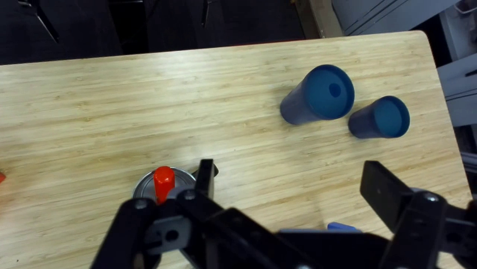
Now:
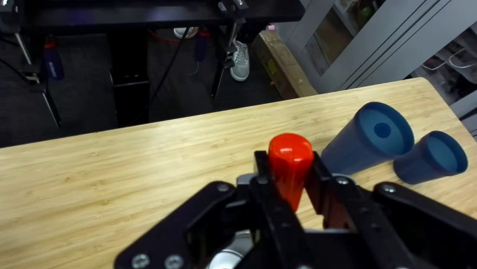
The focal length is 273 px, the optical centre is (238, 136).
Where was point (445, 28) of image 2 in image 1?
out of view
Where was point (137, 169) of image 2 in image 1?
[115, 96]
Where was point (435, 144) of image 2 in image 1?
[384, 108]
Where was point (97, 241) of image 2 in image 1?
[81, 147]
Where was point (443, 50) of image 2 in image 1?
out of view
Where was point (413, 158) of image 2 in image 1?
[362, 118]
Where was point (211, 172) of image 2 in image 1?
[178, 105]
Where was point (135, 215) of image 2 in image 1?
[110, 132]
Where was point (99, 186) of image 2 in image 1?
[83, 106]
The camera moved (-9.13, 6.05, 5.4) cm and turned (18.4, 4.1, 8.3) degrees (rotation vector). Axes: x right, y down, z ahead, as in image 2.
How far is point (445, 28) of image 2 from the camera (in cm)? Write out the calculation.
In image 1: out of view, so can't triangulate
Depth ≈ 98.6 cm
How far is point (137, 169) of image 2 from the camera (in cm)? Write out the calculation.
In image 1: (115, 96)
Lens distortion: small
Corrected for the turn = (115, 96) rotated by (-18.4, -4.1, -8.3) degrees = (90, 205)
Shift in x = 90 − 137 = -47 px
Pixels from centre = 90 − 238 = -148 px
Depth = (focal length × move right − pixels from centre × move ahead) / shift = (273 × (-9.13) − (-148) × 5.4) / (-47) = (-2492.49 − (-799.2)) / (-47) = -1693.29 / (-47) = 36.0 cm
